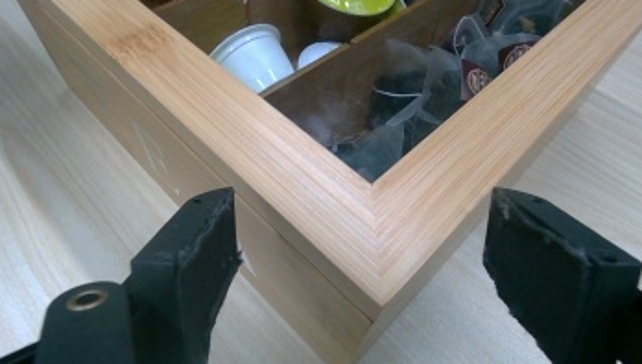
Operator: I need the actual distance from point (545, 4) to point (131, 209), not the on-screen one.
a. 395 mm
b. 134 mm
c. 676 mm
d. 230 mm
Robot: d.
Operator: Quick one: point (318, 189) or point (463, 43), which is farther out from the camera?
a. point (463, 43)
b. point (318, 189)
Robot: a.
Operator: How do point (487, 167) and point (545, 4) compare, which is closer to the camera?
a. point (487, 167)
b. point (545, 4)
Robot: a.
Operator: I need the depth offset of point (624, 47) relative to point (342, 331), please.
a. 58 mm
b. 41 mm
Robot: a.
